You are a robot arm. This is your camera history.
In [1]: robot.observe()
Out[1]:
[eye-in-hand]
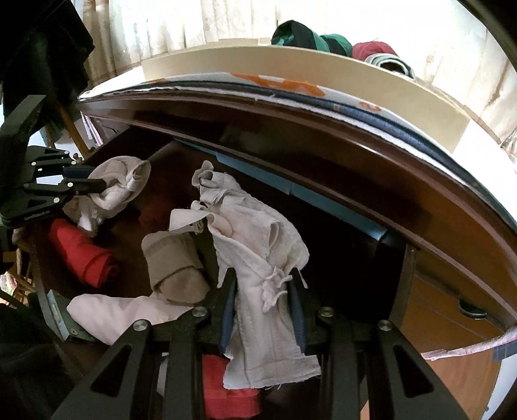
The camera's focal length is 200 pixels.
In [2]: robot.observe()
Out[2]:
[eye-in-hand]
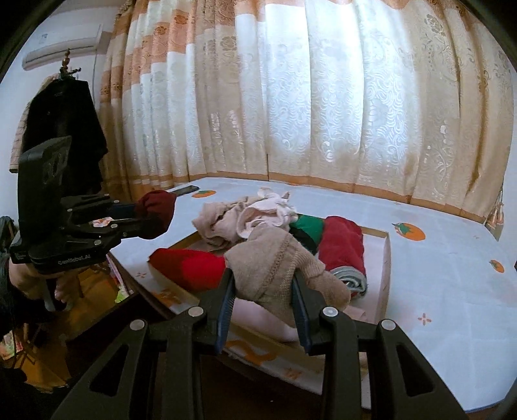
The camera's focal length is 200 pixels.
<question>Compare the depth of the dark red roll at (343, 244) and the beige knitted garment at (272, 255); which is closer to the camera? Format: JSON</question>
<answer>{"result": "beige knitted garment"}</answer>
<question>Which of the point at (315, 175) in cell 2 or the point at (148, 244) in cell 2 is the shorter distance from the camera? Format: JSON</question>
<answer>{"result": "point at (148, 244) in cell 2"}</answer>
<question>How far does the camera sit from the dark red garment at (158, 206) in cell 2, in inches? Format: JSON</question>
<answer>{"result_in": 7.1}</answer>
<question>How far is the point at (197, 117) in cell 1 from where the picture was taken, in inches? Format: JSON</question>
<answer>{"result_in": 5.1}</answer>
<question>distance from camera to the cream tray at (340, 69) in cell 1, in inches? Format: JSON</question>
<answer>{"result_in": 3.1}</answer>
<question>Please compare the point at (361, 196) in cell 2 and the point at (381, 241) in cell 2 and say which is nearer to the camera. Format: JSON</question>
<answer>{"result": "point at (381, 241) in cell 2"}</answer>
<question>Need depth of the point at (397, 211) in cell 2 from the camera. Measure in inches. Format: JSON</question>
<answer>{"result_in": 17.2}</answer>
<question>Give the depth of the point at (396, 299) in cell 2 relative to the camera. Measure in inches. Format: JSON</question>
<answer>{"result_in": 7.9}</answer>
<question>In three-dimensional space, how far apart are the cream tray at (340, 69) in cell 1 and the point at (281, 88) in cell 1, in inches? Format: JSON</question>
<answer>{"result_in": 1.4}</answer>
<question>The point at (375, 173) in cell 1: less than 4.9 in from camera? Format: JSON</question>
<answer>{"result": true}</answer>
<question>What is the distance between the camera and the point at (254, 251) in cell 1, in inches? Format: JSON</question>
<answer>{"result_in": 4.1}</answer>
